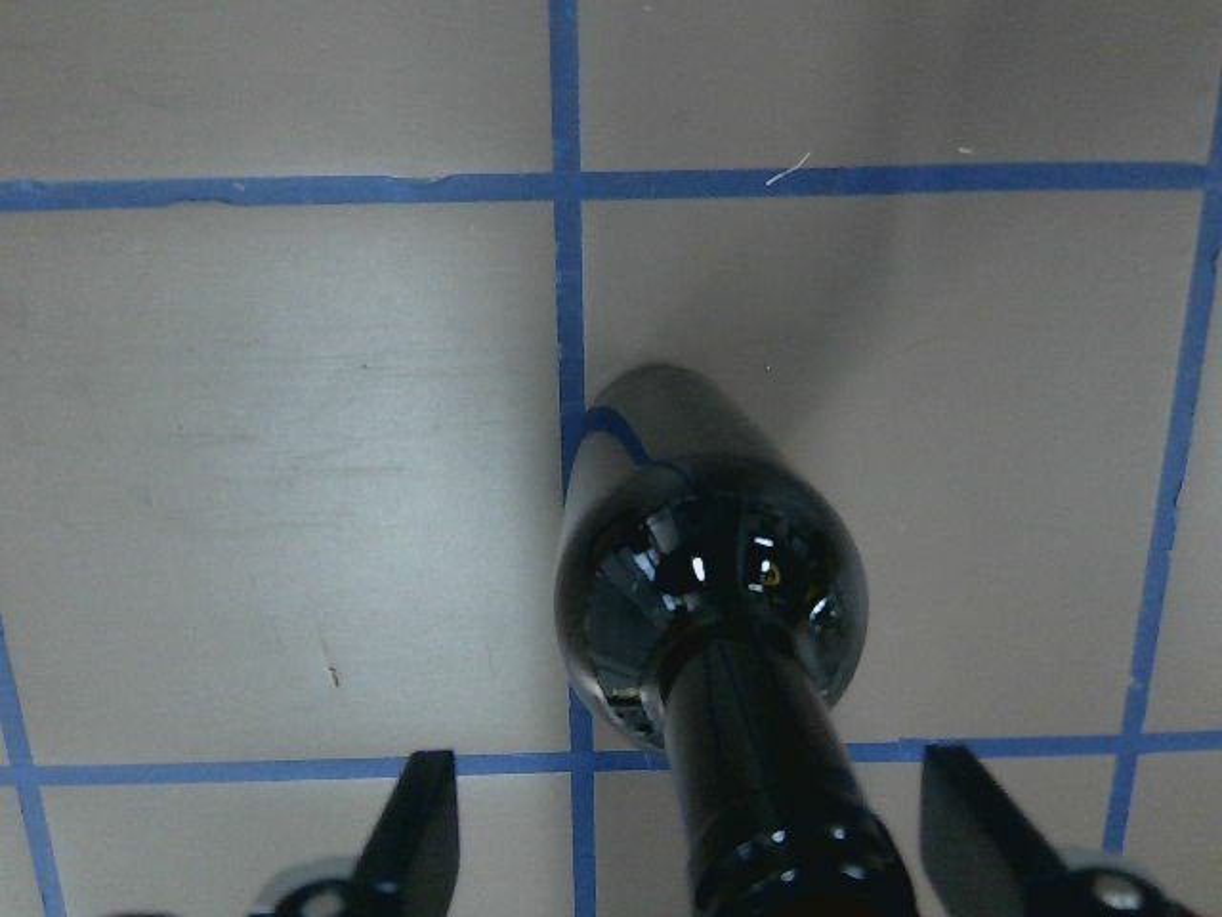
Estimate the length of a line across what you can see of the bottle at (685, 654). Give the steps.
Actual size ≈ 6.6 cm
Opposite edges: (569, 672), (864, 627)
Size in the image = √((864 − 569)² + (672 − 627)²) = 298 px
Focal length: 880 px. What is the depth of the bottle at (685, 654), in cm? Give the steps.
Distance = focal length × actual size / size in the image = 880 × 6.6 / 298 = 19.5 cm
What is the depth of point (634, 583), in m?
0.186
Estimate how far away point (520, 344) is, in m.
0.334
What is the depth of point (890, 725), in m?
0.380
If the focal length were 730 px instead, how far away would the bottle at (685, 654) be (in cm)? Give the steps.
Distance = focal length × actual size / size in the image = 730 × 6.6 / 298 = 16.2 cm
